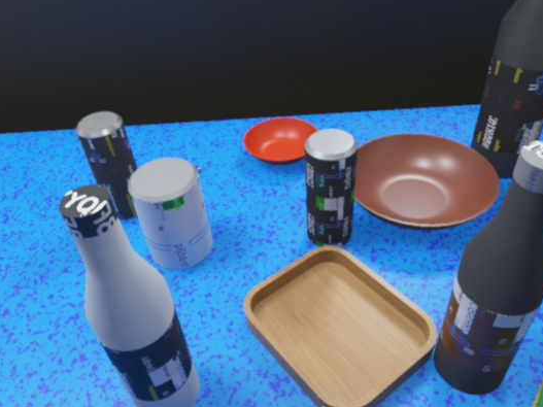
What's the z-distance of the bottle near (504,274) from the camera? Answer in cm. 31.9
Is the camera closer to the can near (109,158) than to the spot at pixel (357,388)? no
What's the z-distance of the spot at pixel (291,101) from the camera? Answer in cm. 91.4
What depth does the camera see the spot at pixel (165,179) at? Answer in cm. 49.1
